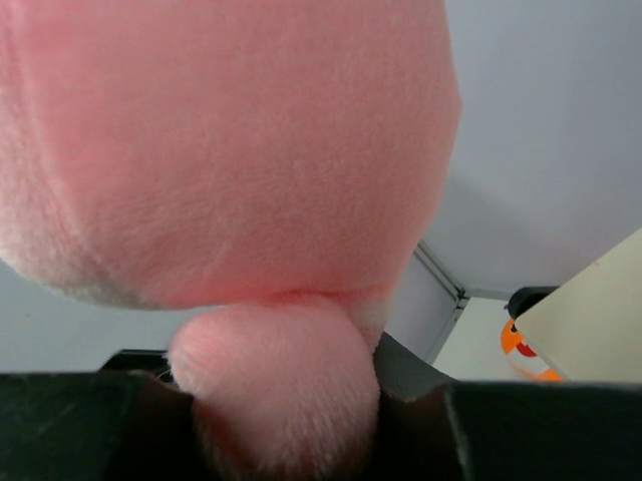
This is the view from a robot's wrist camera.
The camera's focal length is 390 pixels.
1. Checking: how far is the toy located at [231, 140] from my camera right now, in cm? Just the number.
6.4
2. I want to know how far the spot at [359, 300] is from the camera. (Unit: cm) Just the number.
8.0
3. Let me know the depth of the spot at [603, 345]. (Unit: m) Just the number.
0.181
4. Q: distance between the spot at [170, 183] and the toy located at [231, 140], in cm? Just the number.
1.2
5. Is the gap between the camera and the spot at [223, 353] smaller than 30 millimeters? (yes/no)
no
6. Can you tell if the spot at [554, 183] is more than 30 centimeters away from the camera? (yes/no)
yes
